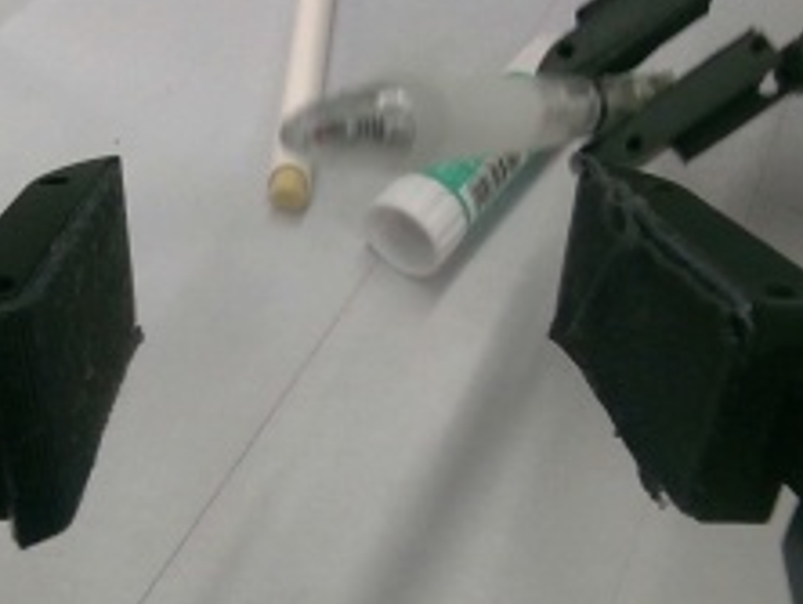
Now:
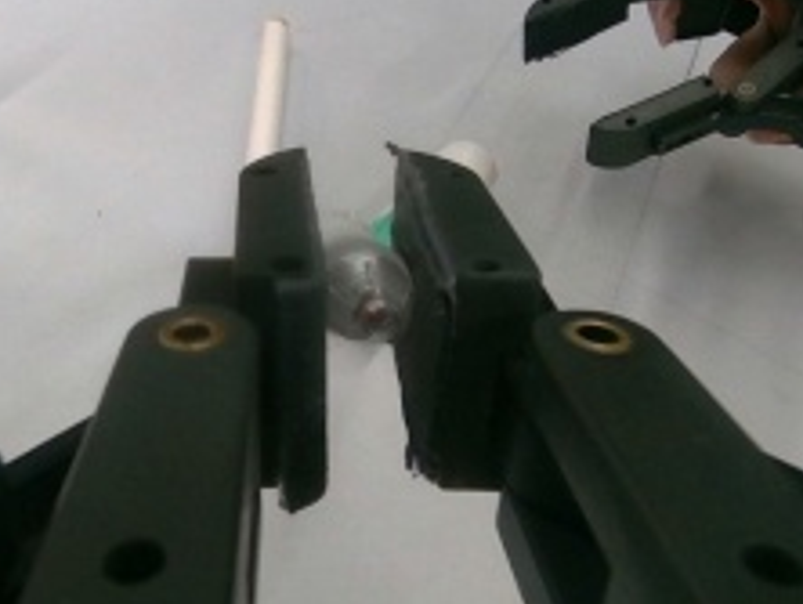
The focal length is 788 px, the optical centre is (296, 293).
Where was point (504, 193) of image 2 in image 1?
hidden
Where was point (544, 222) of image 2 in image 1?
hidden
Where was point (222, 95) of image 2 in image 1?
out of view
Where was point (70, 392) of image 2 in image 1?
hidden
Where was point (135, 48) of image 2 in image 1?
out of view
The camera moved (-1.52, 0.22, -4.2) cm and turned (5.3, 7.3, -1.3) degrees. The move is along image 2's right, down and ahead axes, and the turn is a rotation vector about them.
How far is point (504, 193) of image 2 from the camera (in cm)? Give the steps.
In image 1: hidden, so can't triangulate
Depth ≈ 33.5 cm
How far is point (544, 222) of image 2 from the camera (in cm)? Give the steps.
In image 1: hidden, so can't triangulate
Depth ≈ 32.9 cm
